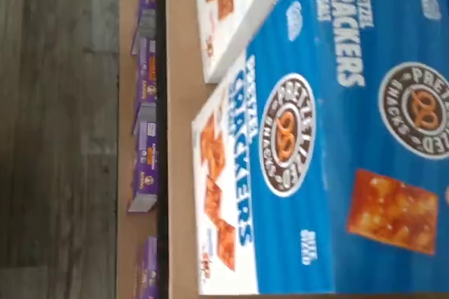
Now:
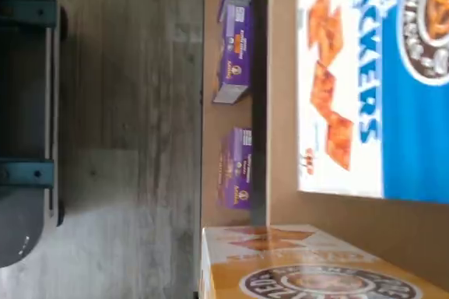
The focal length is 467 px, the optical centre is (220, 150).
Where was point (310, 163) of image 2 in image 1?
[207, 267]
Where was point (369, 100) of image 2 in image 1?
[244, 209]
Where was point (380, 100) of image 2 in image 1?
[251, 209]
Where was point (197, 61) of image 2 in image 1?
[111, 172]
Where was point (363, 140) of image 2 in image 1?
[242, 243]
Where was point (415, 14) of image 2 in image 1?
[269, 142]
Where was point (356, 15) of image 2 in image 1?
[232, 139]
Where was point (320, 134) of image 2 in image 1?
[212, 239]
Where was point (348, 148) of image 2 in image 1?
[232, 251]
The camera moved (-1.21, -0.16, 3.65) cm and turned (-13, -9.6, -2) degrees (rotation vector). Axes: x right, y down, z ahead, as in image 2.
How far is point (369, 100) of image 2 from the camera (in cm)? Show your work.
In image 1: (244, 209)
Lens distortion: small
Without the rotation = (244, 209) rotated by (13, 9.6, 2) degrees = (324, 105)
Parallax in x = 324 - 369 = -45 px
Pixels from centre = 324 - 220 = 104 px
Depth = (focal length * move right - pixels from centre * move ahead) / parallax = (467 * (-1.21) - 104 * 3.65) / (-45) = (-565.07 - 379.6) / (-45) = -944.67 / (-45) = 21.0 cm
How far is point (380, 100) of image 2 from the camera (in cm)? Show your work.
In image 1: (251, 209)
Lens distortion: small
Without the rotation = (251, 209) rotated by (13, 9.6, 2) degrees = (331, 105)
Parallax in x = 331 - 380 = -49 px
Pixels from centre = 331 - 220 = 111 px
Depth = (focal length * move right - pixels from centre * move ahead) / parallax = (467 * (-1.21) - 111 * 3.65) / (-49) = (-565.07 - 405.15) / (-49) = -970.22 / (-49) = 19.8 cm
